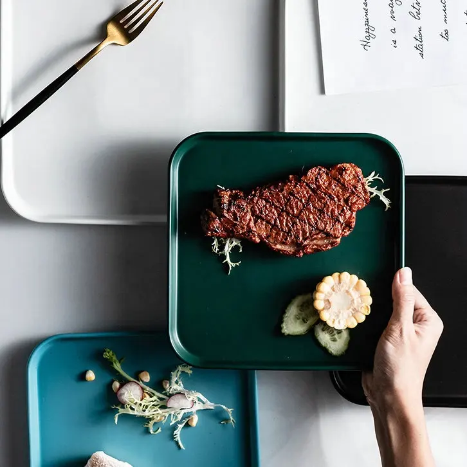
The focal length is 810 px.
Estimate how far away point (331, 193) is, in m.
0.686
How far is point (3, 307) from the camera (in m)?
0.757
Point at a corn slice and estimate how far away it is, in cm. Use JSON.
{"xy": [342, 300], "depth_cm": 68.7}
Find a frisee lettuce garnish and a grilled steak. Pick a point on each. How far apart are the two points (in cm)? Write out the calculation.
Frisee lettuce garnish: at (161, 400), depth ~ 74.8 cm
Grilled steak: at (293, 211), depth ~ 68.5 cm
Gap across the image ~ 21.0 cm
Depth gap = 74.8 - 68.5 = 6.3 cm
Distance = sqrt(gap across the image**2 + depth gap**2) = sqrt(21.0**2 + 6.3**2) = 21.9 cm
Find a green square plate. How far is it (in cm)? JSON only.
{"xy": [263, 271], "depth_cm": 70.3}
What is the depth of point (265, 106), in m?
0.747
